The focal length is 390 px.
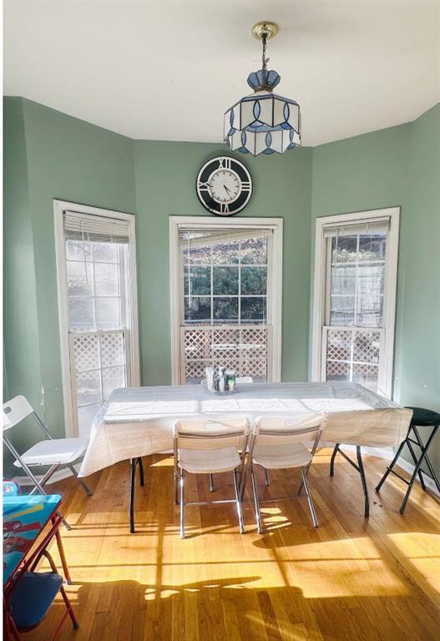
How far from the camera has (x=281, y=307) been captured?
4.36 m

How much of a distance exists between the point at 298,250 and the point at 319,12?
2.32 metres

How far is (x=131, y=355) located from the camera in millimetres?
4105

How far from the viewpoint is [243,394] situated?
10.5 ft

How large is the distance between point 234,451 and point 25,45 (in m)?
3.17

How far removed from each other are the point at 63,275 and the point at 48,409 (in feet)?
4.00

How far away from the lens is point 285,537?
9.09ft

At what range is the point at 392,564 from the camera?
8.23 ft

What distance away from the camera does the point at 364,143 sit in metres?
3.90

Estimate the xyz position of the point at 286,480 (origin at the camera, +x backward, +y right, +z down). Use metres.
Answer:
(-3.54, 0.61, 1.47)

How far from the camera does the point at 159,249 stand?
4.16 metres

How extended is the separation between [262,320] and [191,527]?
7.60 feet

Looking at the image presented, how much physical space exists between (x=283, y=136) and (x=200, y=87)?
3.21 ft

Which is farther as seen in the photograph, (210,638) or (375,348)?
(375,348)

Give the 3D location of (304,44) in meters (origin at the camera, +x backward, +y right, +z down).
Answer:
(-2.59, 0.56, -1.85)

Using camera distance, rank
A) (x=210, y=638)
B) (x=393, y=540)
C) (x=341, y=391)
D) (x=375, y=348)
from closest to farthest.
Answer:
(x=210, y=638) → (x=393, y=540) → (x=341, y=391) → (x=375, y=348)

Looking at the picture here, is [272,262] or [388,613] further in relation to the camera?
[272,262]

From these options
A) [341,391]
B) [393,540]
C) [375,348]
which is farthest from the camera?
[375,348]

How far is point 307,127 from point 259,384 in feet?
8.29

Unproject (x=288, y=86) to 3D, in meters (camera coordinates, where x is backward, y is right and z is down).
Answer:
(-3.11, 0.55, -1.88)

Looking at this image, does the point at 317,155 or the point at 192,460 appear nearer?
the point at 192,460

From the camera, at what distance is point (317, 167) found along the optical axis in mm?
4215

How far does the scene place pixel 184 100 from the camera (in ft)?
10.8
